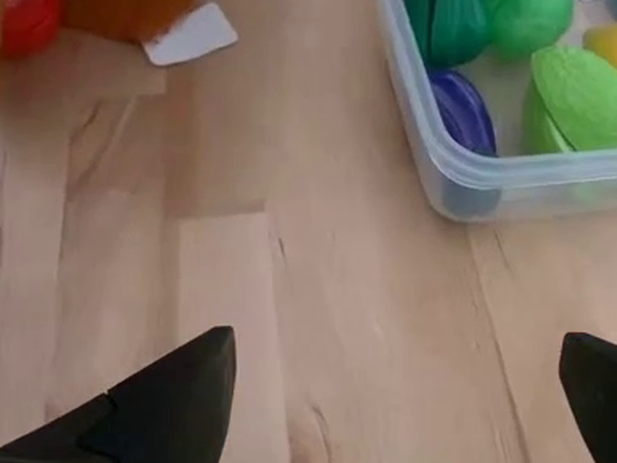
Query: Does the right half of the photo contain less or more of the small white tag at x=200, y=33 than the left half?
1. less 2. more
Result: 1
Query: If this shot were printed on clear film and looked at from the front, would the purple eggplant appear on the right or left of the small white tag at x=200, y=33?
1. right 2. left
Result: 1
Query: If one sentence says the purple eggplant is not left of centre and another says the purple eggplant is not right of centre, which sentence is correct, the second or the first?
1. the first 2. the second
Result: 1
